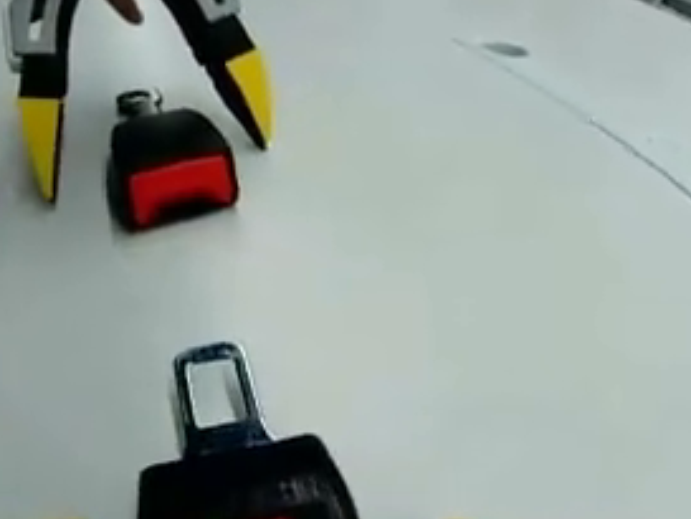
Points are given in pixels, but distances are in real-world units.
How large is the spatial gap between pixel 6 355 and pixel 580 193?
10.78 inches

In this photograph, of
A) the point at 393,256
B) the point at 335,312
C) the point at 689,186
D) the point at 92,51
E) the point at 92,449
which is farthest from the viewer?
the point at 92,51

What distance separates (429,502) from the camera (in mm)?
133

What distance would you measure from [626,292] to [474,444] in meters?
0.108

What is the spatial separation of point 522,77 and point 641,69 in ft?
0.622

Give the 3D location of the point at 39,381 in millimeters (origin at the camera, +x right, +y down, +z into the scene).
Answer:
(-100, 40, 152)

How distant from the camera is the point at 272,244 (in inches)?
8.45

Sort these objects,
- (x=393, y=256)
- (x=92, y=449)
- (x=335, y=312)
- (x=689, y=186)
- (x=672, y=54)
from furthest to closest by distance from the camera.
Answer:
(x=672, y=54)
(x=689, y=186)
(x=393, y=256)
(x=335, y=312)
(x=92, y=449)

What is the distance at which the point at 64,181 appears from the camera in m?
0.249

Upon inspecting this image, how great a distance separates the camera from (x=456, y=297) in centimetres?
19.6

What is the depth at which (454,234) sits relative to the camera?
0.227 meters

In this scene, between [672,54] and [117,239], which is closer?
[117,239]

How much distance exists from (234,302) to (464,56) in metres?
0.325

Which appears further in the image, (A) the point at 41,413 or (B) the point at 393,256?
(B) the point at 393,256

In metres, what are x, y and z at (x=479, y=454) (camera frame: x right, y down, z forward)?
(0.041, 0.055, 0.146)

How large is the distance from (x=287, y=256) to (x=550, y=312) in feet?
0.343

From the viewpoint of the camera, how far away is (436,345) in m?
0.178

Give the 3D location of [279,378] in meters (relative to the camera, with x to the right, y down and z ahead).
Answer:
(-0.020, 0.037, 0.163)

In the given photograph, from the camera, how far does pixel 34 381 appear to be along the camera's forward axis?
15.2cm

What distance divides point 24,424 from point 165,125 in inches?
5.79

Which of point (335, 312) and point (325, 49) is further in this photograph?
point (325, 49)

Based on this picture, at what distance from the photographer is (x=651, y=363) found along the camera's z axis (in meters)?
0.176

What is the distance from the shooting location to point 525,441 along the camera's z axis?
0.150 m
